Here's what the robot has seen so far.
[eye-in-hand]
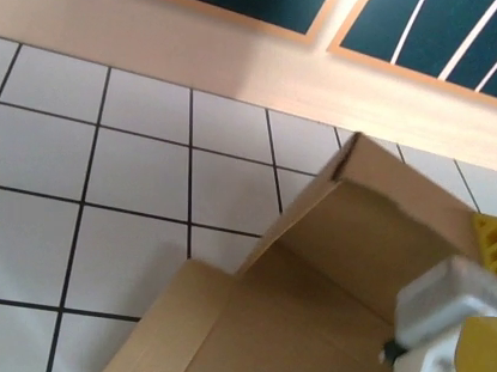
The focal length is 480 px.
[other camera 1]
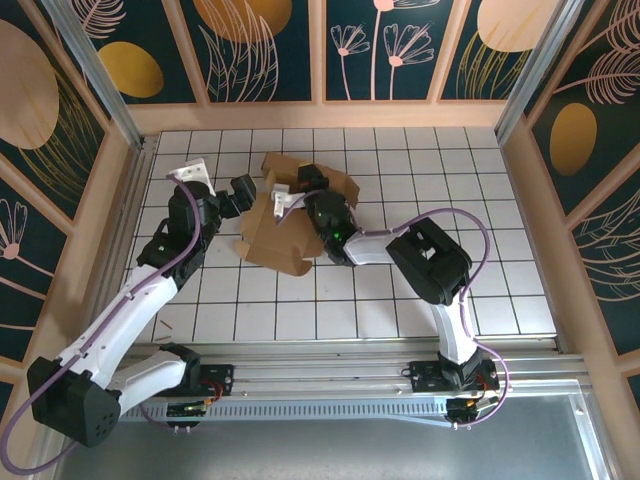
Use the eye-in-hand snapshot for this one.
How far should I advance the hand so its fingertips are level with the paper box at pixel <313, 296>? 270 mm forward.
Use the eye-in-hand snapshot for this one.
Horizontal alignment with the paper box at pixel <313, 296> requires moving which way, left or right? Easy: right.
